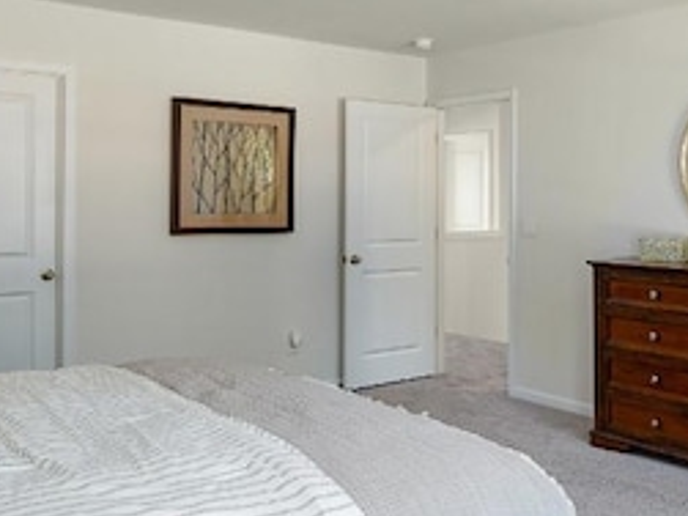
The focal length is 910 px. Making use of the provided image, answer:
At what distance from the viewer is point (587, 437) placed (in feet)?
15.3

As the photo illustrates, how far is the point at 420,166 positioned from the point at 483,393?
1.65 meters

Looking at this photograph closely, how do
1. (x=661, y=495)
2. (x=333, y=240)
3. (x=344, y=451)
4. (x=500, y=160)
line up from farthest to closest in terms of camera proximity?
1. (x=500, y=160)
2. (x=333, y=240)
3. (x=661, y=495)
4. (x=344, y=451)

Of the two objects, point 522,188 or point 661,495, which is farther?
point 522,188

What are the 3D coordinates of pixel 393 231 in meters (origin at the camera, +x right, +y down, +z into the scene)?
(0.35, -0.17, 6.24)

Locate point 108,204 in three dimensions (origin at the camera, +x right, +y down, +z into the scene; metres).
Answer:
(-1.26, -0.28, 5.19)

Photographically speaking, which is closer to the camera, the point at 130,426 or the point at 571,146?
the point at 130,426

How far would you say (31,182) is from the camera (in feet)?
16.4

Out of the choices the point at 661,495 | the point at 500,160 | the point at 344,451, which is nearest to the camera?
the point at 344,451

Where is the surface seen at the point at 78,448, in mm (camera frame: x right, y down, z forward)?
(-557, 408, 1977)

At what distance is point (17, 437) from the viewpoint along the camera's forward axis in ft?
6.83

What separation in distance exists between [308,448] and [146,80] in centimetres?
377

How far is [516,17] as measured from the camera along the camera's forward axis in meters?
5.00

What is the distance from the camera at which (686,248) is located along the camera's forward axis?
14.7 feet

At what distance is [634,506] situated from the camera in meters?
3.58

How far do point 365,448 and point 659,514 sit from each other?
2071 millimetres

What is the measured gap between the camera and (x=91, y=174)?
513 centimetres

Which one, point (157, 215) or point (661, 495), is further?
point (157, 215)

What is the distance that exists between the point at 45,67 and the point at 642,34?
3103mm

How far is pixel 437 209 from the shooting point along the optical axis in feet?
21.3

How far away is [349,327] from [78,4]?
8.06 feet

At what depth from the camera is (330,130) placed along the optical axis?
5.98 m

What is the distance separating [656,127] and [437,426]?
3.17m
